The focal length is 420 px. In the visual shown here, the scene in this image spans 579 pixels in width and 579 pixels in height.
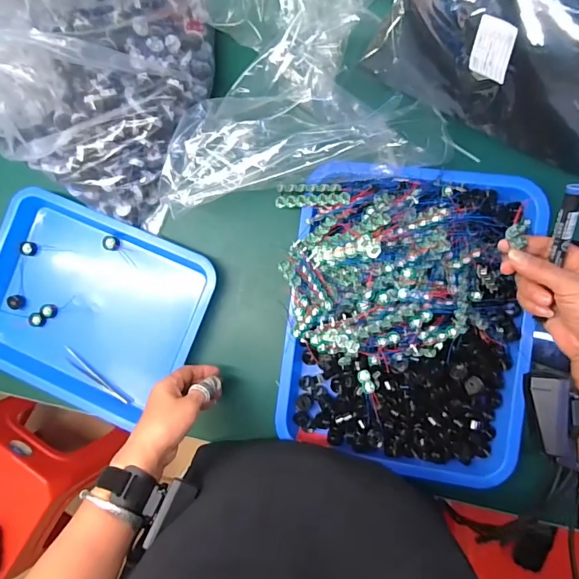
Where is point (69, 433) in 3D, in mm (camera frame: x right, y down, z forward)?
(-781, 513, 1488)

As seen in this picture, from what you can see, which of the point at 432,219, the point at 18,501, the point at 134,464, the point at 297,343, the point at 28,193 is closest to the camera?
the point at 134,464

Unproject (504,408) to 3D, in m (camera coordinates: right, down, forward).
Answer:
(0.268, 0.148, 0.520)

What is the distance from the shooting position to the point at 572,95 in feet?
1.705

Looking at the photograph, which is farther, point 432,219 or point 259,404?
point 259,404

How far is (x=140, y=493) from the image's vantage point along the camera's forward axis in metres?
0.402

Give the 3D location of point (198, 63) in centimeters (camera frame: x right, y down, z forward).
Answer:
(-12.0, -29.8, 55.8)

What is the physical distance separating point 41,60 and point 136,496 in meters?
0.511

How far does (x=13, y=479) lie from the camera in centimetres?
99.9

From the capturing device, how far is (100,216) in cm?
60.3

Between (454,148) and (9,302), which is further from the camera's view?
(9,302)

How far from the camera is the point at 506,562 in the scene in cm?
76.8

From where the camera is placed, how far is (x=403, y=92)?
0.499m

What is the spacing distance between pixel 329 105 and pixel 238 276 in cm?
25.7

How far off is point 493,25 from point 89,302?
65.6 centimetres

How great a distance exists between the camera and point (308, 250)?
0.509m

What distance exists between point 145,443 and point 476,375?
15.20 inches

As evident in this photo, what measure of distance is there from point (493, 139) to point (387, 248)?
20.0 centimetres

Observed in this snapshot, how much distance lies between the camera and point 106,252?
2.015 ft

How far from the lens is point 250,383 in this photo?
23.55 inches

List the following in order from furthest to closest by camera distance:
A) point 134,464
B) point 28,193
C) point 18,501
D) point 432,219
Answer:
point 18,501 → point 28,193 → point 432,219 → point 134,464

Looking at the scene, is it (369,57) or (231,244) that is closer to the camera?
(369,57)

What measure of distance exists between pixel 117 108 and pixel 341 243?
1.059 ft
